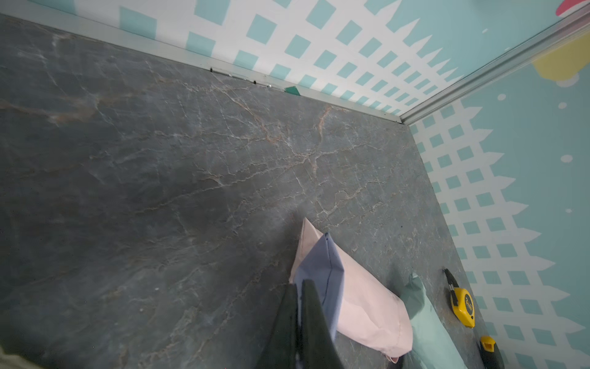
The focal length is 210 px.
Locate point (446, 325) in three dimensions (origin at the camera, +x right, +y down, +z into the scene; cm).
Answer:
(28.1, 25.8, 38.8)

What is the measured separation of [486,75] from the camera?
50.2 centimetres

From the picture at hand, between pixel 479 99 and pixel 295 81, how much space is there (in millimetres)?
504

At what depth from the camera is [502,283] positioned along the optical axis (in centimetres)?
51.7

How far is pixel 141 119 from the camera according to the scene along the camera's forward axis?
175mm

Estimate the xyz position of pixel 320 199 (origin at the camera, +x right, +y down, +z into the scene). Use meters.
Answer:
(0.031, 0.026, 0.281)

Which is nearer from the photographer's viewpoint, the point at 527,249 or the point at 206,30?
the point at 206,30

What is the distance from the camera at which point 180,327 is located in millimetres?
148

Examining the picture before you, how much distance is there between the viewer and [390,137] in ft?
1.643

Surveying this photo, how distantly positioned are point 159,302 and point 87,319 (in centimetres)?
3.6

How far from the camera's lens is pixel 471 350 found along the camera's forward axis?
0.419 m

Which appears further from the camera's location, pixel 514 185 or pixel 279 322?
pixel 514 185

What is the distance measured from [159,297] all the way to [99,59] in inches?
7.28

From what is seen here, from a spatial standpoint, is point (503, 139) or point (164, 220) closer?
point (164, 220)

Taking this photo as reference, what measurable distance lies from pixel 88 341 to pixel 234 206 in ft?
0.394

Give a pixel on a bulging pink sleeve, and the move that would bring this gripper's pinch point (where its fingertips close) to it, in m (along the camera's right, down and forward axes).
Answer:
[367,303], offset (0.073, 0.071, 0.121)

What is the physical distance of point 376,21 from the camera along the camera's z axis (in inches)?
11.72

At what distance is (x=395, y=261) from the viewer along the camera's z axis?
0.347 m
